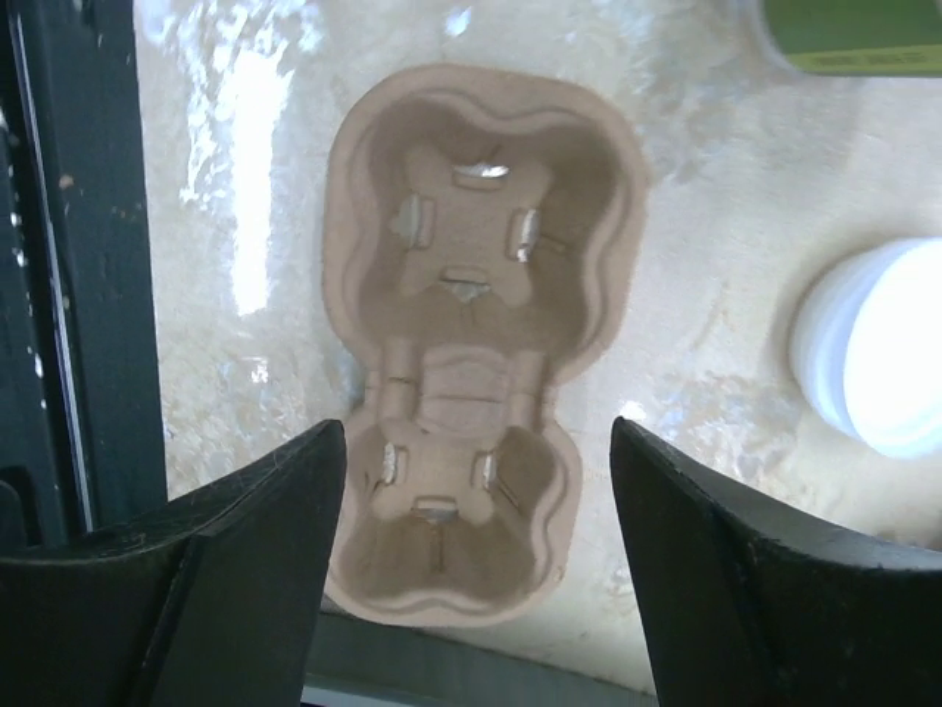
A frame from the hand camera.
> How far away from the viewer does the white plastic lid near (894, 346) sit?
25.2cm.
> What side-to-side motion aligns the claw with the white plastic lid near (894, 346)?
Right by 18.3cm.
